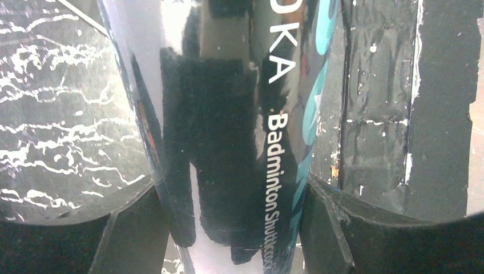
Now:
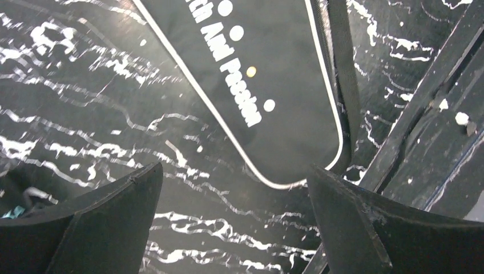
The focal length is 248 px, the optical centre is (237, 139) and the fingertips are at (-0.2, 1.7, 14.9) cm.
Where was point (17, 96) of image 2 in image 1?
[11, 112]
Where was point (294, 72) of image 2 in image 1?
out of view
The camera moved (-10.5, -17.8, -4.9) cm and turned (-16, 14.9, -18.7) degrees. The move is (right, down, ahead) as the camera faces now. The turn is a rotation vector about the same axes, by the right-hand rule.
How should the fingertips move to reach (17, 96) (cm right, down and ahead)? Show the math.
Same point in image 1: (11, 112)
Lens distortion: small
Without the rotation = (11, 112) rotated by (16, -14.9, 18.7) degrees = (-153, -119)
Disparity in y = -119 - 96 = -215 px
Pixels from centre = -119 - 139 = -258 px
Depth = (focal length · move down - pixels from centre · move ahead) / disparity = (248 · (-17.8) - (-258) · (-4.9)) / (-215) = (-4414.4 - 1264.2) / (-215) = -5678.6 / (-215) = 26.4 cm
Right of the camera ≈ -23.7 cm
Down from the camera ≈ -4.6 cm
Offset = (right, down, depth) - fingertips = (-23.7, -4.6, 26.4) - (-0.2, 1.7, 14.9) = (-23.5, -6.3, 11.5) cm
Would the fingertips close on that exact spot? no
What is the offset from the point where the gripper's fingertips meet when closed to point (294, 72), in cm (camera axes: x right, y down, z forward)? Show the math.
Same point in image 1: out of view, so can't triangulate
Depth ≈ 24.6 cm
Right of the camera = (x - centre x) · depth / focal length = (294 - 237) · 24.6 / 248 = 5.7 cm
Down from the camera = (y - centre y) · depth / focal length = (72 - 139) · 24.6 / 248 = -6.6 cm
Offset = (right, down, depth) - fingertips = (5.7, -6.6, 24.6) - (-0.2, 1.7, 14.9) = (5.9, -8.3, 9.7) cm
Would the fingertips close on that exact spot? no
